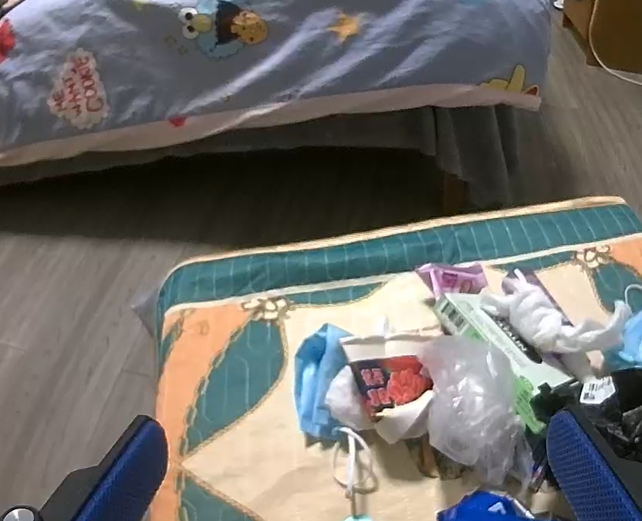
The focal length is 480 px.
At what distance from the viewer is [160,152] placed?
2.822ft

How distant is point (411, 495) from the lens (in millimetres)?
301

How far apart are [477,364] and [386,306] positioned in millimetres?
158

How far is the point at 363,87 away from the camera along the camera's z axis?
24.70 inches

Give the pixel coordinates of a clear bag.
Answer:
(471,392)

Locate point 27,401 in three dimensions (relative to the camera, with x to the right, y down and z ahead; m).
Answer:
(-0.506, 0.231, 0.672)

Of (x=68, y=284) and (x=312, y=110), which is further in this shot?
(x=68, y=284)

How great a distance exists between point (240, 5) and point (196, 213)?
442mm

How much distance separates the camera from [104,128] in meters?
0.808

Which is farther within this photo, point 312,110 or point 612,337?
point 312,110

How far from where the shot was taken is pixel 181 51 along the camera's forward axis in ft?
2.314

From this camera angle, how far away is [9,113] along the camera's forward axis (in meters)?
0.849

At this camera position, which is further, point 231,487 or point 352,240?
point 352,240

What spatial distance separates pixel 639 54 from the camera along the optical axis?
3.978ft

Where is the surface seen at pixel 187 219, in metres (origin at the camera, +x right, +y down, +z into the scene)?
(-0.274, -0.086, 0.944)

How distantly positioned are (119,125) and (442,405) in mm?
771

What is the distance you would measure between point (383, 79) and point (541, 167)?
50.0cm

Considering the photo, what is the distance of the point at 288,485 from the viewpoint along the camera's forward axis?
0.317m
